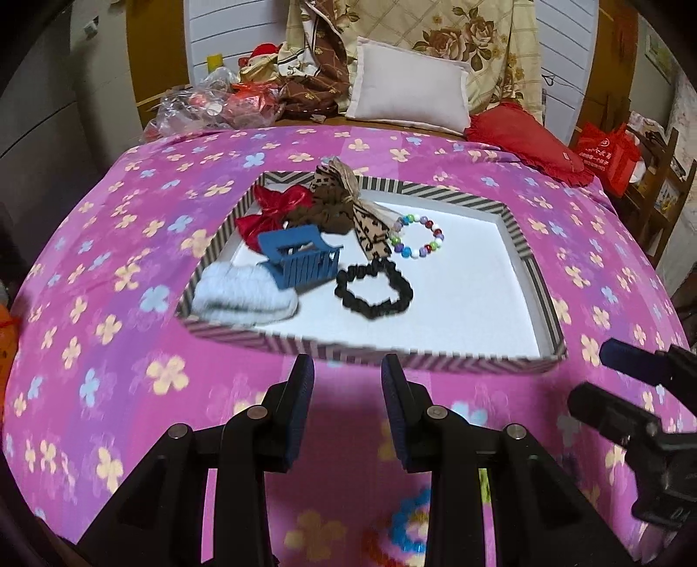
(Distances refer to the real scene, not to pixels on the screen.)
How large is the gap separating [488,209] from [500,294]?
13.2cm

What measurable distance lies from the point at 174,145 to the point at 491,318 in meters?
0.765

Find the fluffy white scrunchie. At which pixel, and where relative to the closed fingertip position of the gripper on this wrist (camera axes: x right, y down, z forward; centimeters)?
[243, 295], offset (-8.1, -3.3, 6.5)

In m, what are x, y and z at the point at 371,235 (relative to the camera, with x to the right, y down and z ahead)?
(0.022, -0.057, 0.261)

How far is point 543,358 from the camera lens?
16.7 cm

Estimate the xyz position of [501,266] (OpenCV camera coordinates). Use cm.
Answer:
(17.9, -3.2, 27.7)

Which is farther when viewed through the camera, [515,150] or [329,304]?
[515,150]

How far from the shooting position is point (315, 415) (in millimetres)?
178

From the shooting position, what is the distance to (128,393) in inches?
6.56

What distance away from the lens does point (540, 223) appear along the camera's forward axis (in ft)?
1.155

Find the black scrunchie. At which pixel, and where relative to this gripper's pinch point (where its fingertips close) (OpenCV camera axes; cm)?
[374, 290], offset (2.4, -3.7, 11.7)

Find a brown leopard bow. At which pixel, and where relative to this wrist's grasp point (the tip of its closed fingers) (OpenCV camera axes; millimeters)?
(343, 204), offset (-5, -131, 152)

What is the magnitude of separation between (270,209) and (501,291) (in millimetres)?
268

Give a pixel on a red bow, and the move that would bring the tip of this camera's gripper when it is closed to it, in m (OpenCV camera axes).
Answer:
[274, 209], offset (-0.084, -0.129, 0.153)

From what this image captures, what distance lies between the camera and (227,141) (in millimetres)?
505

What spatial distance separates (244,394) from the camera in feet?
0.599

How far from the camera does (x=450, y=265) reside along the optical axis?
0.272 meters

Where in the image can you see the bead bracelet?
(418, 238)

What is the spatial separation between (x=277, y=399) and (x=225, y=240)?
21.1 centimetres

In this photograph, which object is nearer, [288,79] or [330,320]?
[330,320]

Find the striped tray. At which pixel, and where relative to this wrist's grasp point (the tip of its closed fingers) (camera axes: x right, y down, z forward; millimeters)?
(435, 356), offset (59, 8, 41)

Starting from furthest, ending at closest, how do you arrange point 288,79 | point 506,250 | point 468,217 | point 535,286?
point 288,79 > point 468,217 > point 506,250 > point 535,286

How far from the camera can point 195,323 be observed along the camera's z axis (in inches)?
7.20
